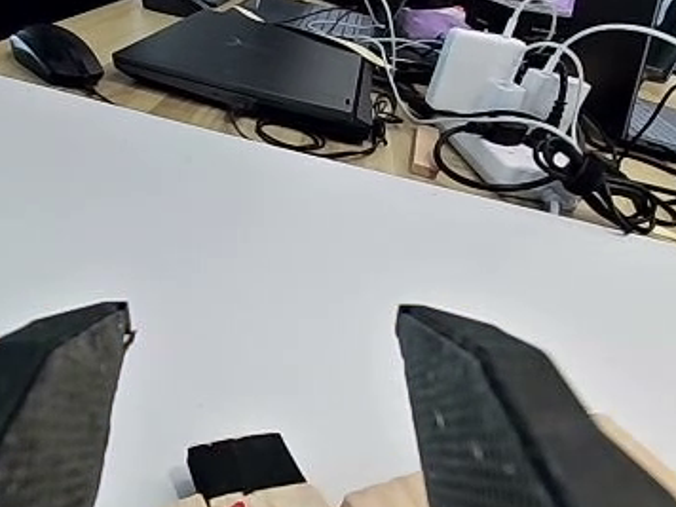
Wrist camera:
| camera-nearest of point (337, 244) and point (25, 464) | point (25, 464) |
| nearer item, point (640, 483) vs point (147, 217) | point (640, 483) |
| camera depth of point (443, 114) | 65.4 centimetres |
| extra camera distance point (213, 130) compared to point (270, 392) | 25.8 centimetres |
